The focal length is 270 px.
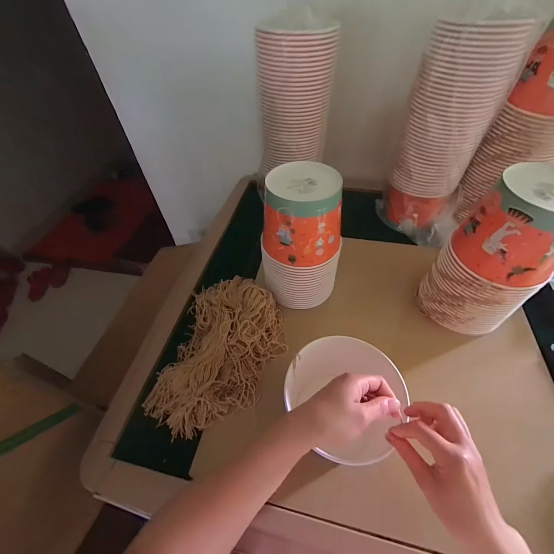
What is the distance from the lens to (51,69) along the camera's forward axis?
3.782 feet

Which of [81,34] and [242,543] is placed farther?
[81,34]

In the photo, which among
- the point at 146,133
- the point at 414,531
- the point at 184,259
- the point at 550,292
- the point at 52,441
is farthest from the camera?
the point at 184,259

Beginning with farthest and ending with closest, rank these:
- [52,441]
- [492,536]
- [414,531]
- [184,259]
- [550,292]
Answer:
[184,259]
[550,292]
[52,441]
[414,531]
[492,536]

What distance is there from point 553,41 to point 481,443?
71.4 centimetres

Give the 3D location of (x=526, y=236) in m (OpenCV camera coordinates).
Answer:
(0.352, -0.057, 0.378)

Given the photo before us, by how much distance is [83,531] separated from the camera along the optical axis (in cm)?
58.9

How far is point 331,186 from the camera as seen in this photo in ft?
1.445

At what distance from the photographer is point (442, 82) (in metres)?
0.494

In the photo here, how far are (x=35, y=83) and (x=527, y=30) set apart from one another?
63.27 inches

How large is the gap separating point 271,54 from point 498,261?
0.547 m

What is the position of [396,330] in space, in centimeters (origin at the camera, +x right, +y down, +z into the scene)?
(28.3, 12.7, 63.5)

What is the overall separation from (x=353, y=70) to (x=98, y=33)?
0.747 metres

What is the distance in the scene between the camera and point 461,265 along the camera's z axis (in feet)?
1.571

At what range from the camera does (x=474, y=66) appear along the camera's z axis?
1.526ft

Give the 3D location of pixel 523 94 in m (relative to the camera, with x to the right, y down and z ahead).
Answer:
(0.480, -0.356, 0.523)

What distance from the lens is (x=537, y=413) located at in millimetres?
450

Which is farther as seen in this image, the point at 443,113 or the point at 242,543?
the point at 443,113

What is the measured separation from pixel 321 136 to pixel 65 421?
0.787 m

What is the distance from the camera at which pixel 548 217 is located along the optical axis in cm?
35.2

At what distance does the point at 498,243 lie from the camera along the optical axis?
0.405 meters

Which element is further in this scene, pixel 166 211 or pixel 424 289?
pixel 166 211

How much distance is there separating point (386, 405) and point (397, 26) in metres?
0.907
